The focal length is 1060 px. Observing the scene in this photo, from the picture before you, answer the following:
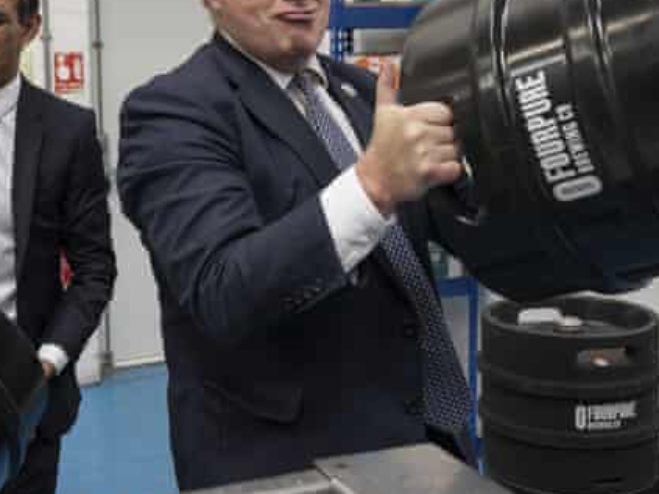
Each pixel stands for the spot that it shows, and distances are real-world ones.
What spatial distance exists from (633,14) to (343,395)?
634mm

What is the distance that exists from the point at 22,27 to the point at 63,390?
78 cm

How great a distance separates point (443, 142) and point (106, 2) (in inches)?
165

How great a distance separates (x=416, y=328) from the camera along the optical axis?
1.43 meters

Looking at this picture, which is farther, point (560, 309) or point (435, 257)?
point (435, 257)

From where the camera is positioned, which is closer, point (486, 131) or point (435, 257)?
point (486, 131)

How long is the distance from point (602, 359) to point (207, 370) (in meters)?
0.80

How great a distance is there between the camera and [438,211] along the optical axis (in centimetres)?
118

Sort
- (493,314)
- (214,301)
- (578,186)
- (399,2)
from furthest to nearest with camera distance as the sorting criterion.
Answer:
(399,2), (493,314), (214,301), (578,186)

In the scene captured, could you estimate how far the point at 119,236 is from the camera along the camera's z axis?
513 centimetres

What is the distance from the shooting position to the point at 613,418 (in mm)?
1812

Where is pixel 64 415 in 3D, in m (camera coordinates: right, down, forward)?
(-0.55, 0.35, 2.18)

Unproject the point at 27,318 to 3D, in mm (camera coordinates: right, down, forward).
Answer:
(-620, 148, 2142)

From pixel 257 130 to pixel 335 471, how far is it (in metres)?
0.49

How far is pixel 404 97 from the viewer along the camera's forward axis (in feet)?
3.78

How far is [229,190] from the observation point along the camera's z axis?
1.25 m

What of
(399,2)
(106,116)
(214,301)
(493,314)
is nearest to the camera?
(214,301)

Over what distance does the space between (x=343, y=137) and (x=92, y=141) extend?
3.22ft

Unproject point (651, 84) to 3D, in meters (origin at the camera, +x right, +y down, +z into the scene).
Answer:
(0.27, -0.14, 0.92)

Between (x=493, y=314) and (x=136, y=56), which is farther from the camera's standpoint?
(x=136, y=56)

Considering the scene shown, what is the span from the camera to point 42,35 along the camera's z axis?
4.67 m

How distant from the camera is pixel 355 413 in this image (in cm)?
138

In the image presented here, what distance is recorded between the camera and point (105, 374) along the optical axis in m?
5.07
